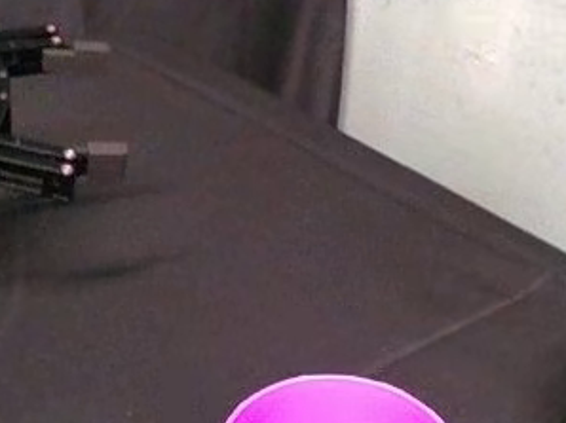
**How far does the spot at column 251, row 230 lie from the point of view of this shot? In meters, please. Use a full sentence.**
Measured from the camera, the spot at column 251, row 230 is 0.486 m away.

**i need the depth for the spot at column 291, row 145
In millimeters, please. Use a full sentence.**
From where the picture was taken, the spot at column 291, row 145 is about 612 mm away.

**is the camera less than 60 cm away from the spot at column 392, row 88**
nope

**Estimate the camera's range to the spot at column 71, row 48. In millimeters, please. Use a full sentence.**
Along the camera's viewing axis, the spot at column 71, row 48 is 401 mm out.

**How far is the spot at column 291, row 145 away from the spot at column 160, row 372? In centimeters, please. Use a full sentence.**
The distance from the spot at column 291, row 145 to the spot at column 160, row 372 is 29.5 cm.

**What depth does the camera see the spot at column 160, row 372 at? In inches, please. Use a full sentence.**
The z-distance from the camera to the spot at column 160, row 372 is 14.0 in.

